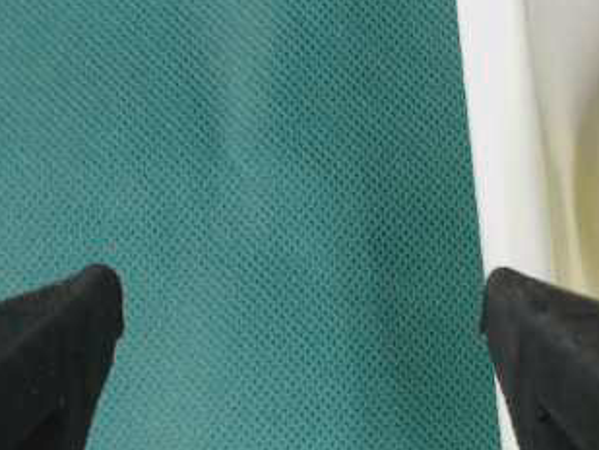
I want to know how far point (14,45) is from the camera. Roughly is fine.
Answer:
23cm.
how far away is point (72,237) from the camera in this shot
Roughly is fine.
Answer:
23cm.
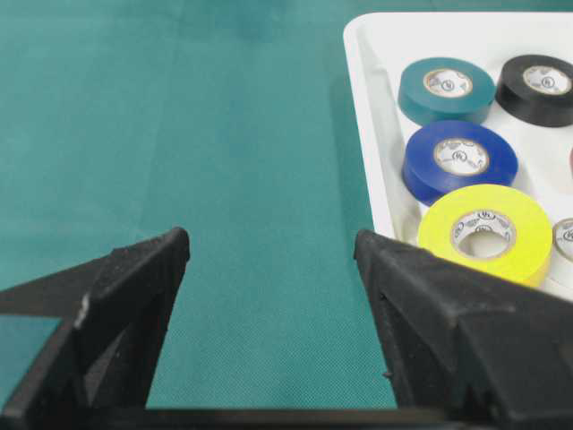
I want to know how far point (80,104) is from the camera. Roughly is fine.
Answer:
46cm.
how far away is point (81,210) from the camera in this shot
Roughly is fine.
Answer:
39cm.
